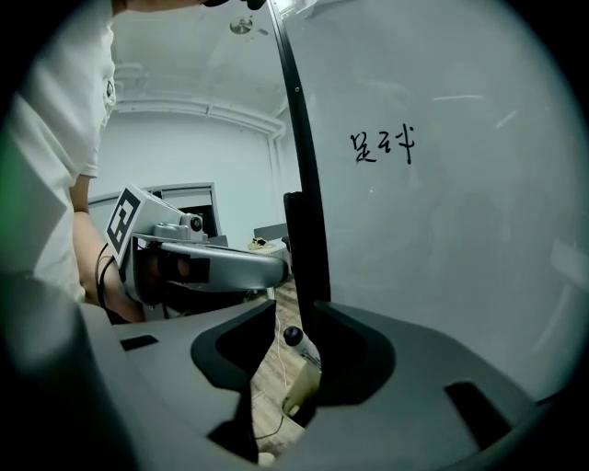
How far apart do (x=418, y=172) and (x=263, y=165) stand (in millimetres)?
2707

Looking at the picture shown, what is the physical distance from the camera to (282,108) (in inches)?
76.35

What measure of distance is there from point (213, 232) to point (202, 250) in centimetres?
221.7

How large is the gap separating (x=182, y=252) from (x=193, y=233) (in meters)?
0.066

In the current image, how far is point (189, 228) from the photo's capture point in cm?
13.4

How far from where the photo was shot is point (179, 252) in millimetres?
87

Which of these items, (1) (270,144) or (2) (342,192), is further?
(1) (270,144)

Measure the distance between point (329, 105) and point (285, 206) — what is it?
0.107 meters

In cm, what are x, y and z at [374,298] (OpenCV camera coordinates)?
(7.5, 6.2, 11.4)

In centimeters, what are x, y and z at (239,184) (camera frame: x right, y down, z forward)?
(-89.9, -79.5, 210.1)

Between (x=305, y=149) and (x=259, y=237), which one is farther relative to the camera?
(x=259, y=237)

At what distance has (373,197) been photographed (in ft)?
0.319

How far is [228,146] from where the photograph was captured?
1.927 meters

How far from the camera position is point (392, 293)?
0.327ft

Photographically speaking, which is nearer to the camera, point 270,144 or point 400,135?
point 400,135

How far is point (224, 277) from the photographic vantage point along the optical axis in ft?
0.314

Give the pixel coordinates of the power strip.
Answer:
(299, 395)

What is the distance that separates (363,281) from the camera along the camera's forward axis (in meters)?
0.116
